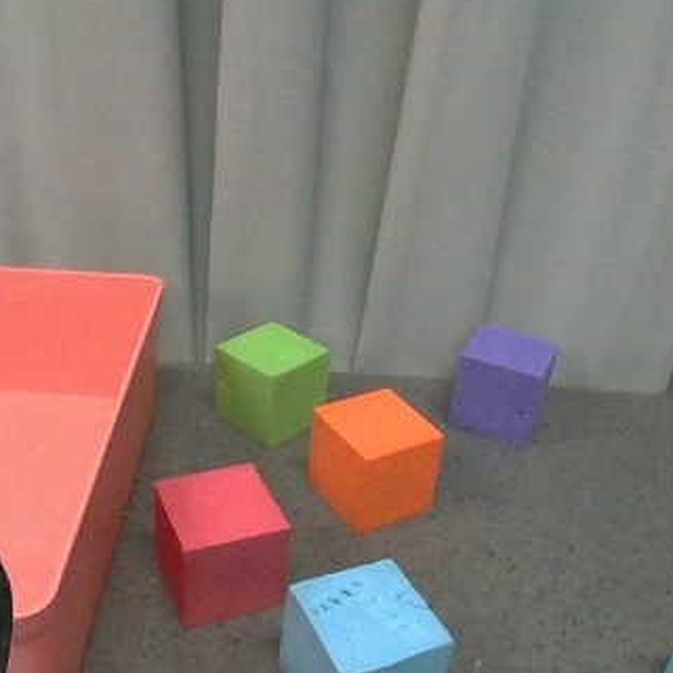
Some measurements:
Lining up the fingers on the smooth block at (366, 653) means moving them 0.030 meters to the right and 0.208 meters down.
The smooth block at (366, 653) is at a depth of 0.379 meters.
